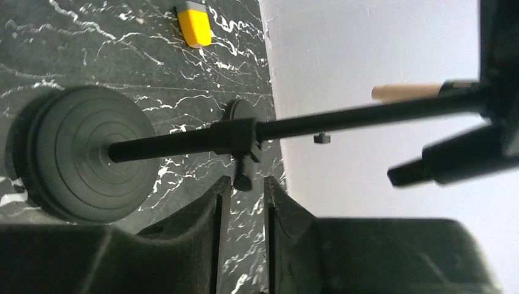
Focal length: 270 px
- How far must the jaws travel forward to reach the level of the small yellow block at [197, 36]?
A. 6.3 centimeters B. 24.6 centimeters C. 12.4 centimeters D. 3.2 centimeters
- B.
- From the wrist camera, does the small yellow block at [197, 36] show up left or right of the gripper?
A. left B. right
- A.
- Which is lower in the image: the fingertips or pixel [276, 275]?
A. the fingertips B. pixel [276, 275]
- B.
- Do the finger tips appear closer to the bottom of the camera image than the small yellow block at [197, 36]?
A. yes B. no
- A.
